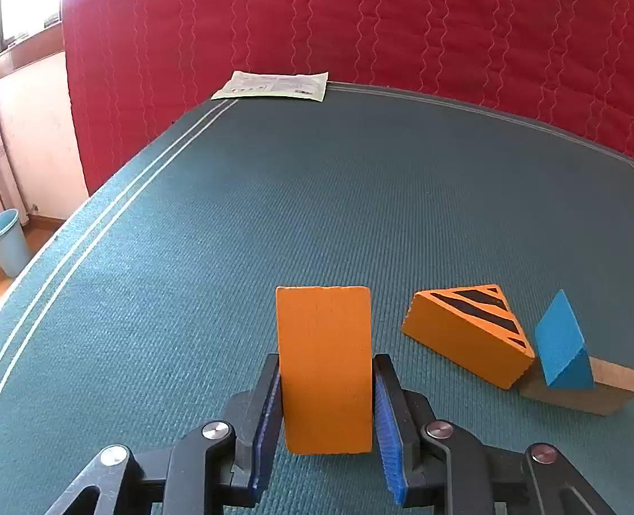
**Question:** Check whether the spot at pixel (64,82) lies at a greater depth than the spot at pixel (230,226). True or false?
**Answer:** true

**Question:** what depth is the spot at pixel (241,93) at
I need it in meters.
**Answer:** 0.408

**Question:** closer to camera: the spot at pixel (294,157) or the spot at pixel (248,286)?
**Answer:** spot at pixel (248,286)

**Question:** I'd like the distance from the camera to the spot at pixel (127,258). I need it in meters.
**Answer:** 0.192

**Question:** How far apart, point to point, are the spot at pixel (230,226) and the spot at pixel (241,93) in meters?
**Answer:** 0.276

